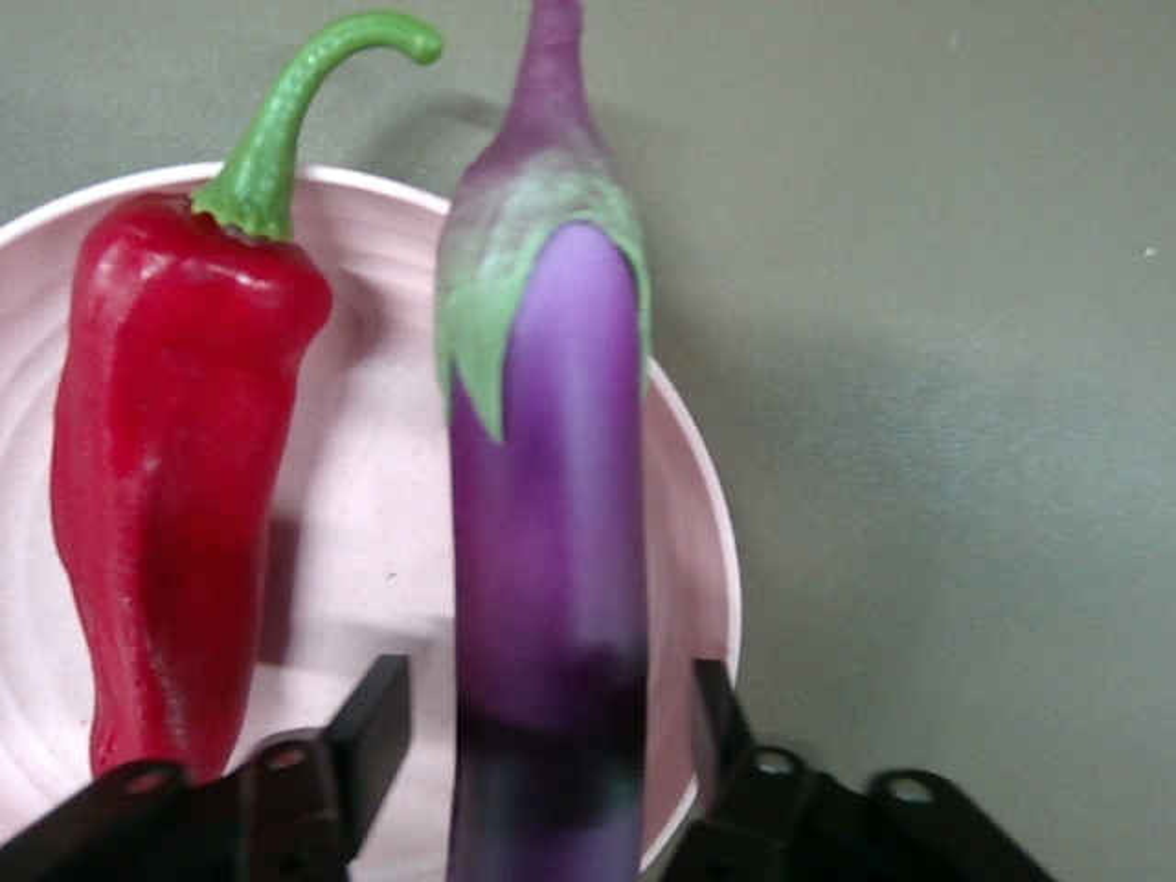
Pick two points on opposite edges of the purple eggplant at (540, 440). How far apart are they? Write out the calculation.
Actual span ≈ 3.1 cm
Edge pixels: (451, 440), (640, 440)
Span in pixels = 640 − 451 = 189 px
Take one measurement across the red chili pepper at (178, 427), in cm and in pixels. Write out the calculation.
Actual span ≈ 13.2 cm
Edge pixels: (95, 709), (283, 71)
Span in pixels = √((283 − 95)² + (709 − 71)²) = 665 px
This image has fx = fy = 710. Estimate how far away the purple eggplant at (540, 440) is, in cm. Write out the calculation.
Distance = focal length × actual span ÷ span in pixels = 710 × 3.1 ÷ 189 = 11.6 cm
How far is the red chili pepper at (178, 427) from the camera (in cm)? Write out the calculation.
Distance = focal length × actual span ÷ span in pixels = 710 × 13.2 ÷ 665 = 14.1 cm
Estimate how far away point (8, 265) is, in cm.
14.0
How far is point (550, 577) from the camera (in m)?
0.11
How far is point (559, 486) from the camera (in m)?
0.11
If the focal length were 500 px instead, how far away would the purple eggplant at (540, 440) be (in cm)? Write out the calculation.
Distance = focal length × actual span ÷ span in pixels = 500 × 3.1 ÷ 189 = 8.2 cm
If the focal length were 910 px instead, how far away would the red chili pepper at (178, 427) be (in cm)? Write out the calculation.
Distance = focal length × actual span ÷ span in pixels = 910 × 13.2 ÷ 665 = 18.1 cm
